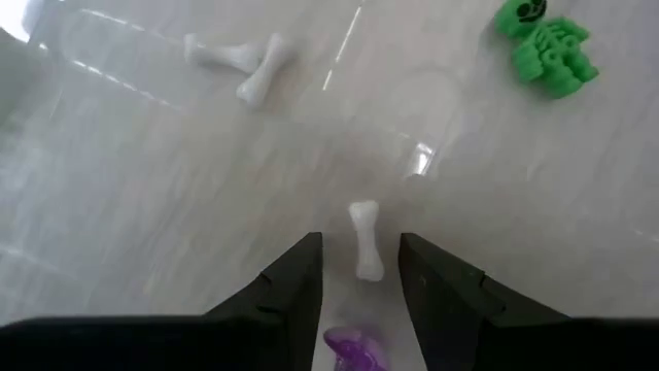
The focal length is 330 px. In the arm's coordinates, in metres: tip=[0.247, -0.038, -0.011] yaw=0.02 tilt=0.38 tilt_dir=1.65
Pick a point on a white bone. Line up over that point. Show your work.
White bone: pixel (362, 242)
Where the gripper would land: (363, 246)
Gap right in the image: about 0.000 m
Gap up in the image: about 0.002 m
Image right, in the arm's axes = (cos(yaw), sin(yaw)) = (cos(0.02), sin(0.02)) = (1.000, 0.020)
Image up, in the arm's axes = (-sin(yaw), cos(yaw)) = (-0.020, 1.000)
Move = gap right * image right + gap up * image up = 0.000 * (1.000, 0.020) + 0.002 * (-0.020, 1.000) = (0.000, 0.002) m
New position = tip + move = (0.247, -0.038) + (0.000, 0.002) = (0.247, -0.036) m
Distance to move = sqrt(0.000^2 + 0.002^2) = 0.002 m
Lined up already (within 0.02 m)? 0.002 < 0.02, so yes
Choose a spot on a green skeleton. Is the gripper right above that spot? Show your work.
Green skeleton: pixel (545, 51)
Where the gripper would land: (363, 246)
Gap right in the image: about 0.053 m
Gap up in the image: about 0.059 m
Image right, in the arm's axes = (cos(yaw), sin(yaw)) = (cos(0.02), sin(0.02)) = (1.000, 0.020)
Image up, in the arm's axes = (-sin(yaw), cos(yaw)) = (-0.020, 1.000)
Move = gap right * image right + gap up * image up = 0.053 * (1.000, 0.020) + 0.059 * (-0.020, 1.000) = (0.052, 0.060) m
New position = tip + move = (0.247, -0.038) + (0.052, 0.060) = (0.299, 0.022) m
Distance to move = sqrt(0.052^2 + 0.060^2) = 0.079 m
Lined up (within 0.02 m)? 0.079 >= 0.02, so no
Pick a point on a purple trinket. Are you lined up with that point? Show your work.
Purple trinket: pixel (354, 349)
Where the gripper would land: (363, 246)
Gap right in the image: about -0.003 m
Gap up in the image: about -0.031 m
Image right, in the arm's axes = (cos(yaw), sin(yaw)) = (cos(0.02), sin(0.02)) = (1.000, 0.020)
Image up, in the arm's axes = (-sin(yaw), cos(yaw)) = (-0.020, 1.000)
Move = gap right * image right + gap up * image up = -0.003 * (1.000, 0.020) + (-0.031) * (-0.020, 1.000) = (-0.002, -0.031) m
New position = tip + move = (0.247, -0.038) + (-0.002, -0.031) = (0.245, -0.069) m
Distance to move = sqrt((-0.002)^2 + (-0.031)^2) = 0.031 m
Lined up (within 0.02 m)? 0.031 >= 0.02, so no
